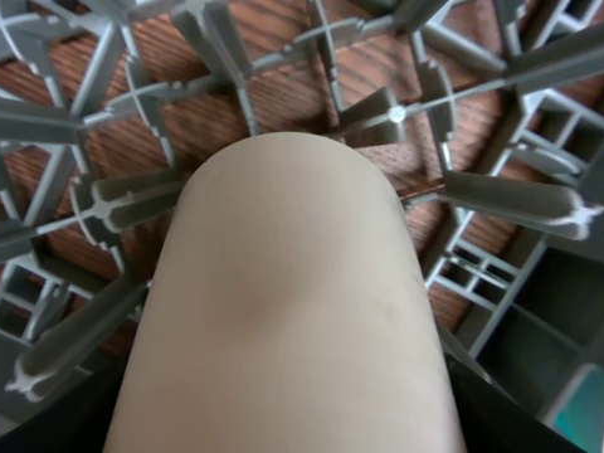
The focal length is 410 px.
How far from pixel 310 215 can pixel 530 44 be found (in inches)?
5.67

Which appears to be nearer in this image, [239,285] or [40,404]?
[239,285]

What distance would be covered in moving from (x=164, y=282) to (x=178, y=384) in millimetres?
25

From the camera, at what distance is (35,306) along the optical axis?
16.6 cm

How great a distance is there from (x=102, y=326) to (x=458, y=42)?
17.1 centimetres

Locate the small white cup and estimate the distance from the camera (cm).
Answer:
(286, 290), 7.2 cm

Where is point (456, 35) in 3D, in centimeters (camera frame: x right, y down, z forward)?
(6.1, -7.5, 16.3)

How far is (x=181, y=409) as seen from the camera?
0.060 meters

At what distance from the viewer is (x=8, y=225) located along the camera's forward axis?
0.536 ft

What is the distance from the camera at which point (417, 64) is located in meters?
0.168

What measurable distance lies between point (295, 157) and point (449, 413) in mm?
61

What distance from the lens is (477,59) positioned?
16.7 centimetres

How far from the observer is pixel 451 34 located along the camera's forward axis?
0.163 m

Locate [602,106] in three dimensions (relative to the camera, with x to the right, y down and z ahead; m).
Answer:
(0.132, -0.053, 0.184)

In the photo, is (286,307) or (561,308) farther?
(561,308)

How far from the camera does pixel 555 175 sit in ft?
0.580

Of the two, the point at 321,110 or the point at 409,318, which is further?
the point at 321,110

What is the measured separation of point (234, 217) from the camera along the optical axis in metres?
0.085
